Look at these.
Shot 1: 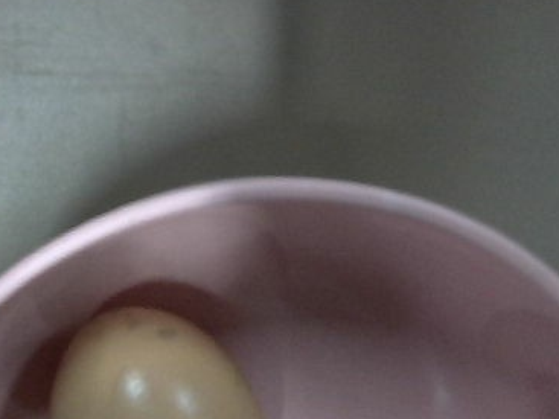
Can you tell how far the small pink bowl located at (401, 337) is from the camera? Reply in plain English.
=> Relative to the camera, the small pink bowl located at (401, 337) sits at a depth of 161 mm.
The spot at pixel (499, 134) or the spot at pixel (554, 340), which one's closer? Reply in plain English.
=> Measured from the camera, the closer of the spot at pixel (554, 340) and the spot at pixel (499, 134) is the spot at pixel (554, 340).
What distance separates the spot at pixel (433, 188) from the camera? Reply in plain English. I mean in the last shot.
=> The distance from the camera to the spot at pixel (433, 188) is 167 mm.
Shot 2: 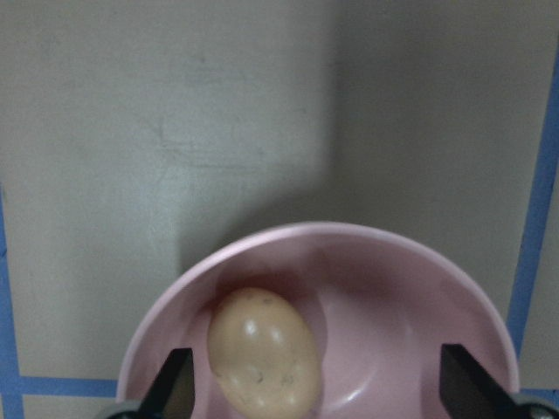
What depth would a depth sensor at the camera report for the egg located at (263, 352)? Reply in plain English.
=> Looking through the camera, the egg located at (263, 352) is about 151 mm away.
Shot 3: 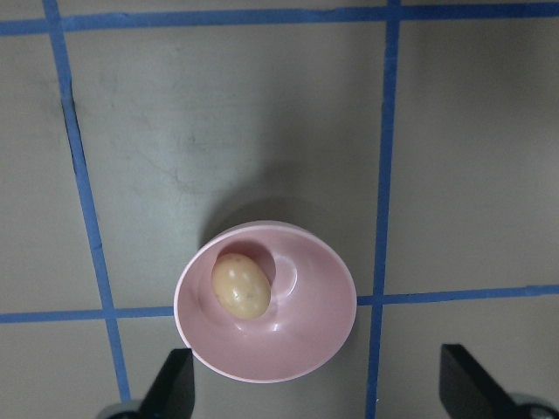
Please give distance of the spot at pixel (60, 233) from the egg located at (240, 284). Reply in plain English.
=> The egg located at (240, 284) lies at a distance from the spot at pixel (60, 233) of about 158 mm.
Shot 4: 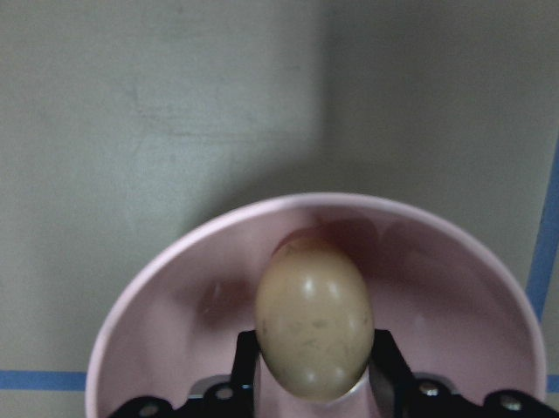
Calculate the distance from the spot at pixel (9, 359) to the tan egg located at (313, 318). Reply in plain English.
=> The Euclidean distance from the spot at pixel (9, 359) to the tan egg located at (313, 318) measures 137 mm.
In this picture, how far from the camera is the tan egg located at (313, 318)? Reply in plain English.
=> From where the picture was taken, the tan egg located at (313, 318) is about 133 mm away.
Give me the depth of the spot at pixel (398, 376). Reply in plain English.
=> Looking through the camera, the spot at pixel (398, 376) is about 121 mm away.
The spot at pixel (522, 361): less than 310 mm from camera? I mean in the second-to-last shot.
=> No
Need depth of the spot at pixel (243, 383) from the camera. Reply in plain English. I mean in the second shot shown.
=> The depth at the spot at pixel (243, 383) is 152 mm.
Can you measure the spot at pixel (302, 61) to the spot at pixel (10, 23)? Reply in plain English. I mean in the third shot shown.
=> The distance from the spot at pixel (302, 61) to the spot at pixel (10, 23) is 209 mm.
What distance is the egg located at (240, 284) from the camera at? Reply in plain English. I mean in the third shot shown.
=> The camera is separated from the egg located at (240, 284) by 319 mm.
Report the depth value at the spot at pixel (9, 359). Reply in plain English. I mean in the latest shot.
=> The spot at pixel (9, 359) sits 172 mm from the camera.
